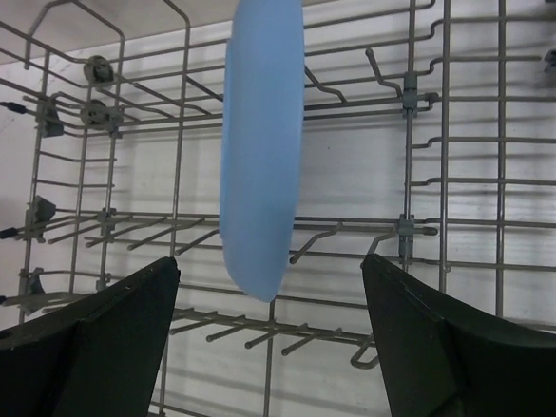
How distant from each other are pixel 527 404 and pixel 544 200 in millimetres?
275

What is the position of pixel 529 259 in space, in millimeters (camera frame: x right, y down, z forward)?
(188, 38, 274)

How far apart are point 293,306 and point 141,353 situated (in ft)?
0.796

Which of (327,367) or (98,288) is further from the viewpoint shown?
(98,288)

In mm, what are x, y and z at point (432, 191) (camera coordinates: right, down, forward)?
(126, -14, 303)

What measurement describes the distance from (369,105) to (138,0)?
244 millimetres

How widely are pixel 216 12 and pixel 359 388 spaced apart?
37.7 cm

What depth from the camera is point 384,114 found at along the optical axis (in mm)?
327

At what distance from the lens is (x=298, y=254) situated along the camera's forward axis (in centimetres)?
33.5

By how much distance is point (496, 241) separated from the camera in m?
0.282

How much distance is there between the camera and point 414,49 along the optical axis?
1.025ft

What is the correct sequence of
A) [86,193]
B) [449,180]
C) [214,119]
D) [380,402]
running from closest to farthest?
[449,180] < [380,402] < [214,119] < [86,193]

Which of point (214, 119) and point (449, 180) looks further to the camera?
point (214, 119)

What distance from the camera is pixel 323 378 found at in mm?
328

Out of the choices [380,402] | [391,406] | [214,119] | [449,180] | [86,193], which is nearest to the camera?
[391,406]

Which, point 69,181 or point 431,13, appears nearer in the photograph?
point 431,13

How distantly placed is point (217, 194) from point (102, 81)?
21.3 centimetres

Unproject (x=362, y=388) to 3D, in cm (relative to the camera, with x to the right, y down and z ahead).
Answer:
(7.2, 15.4, 31.5)

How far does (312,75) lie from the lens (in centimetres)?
34.2

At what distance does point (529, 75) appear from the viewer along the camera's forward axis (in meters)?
0.280

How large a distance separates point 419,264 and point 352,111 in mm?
146

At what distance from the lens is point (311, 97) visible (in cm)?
35.3

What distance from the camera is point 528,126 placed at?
0.279 metres
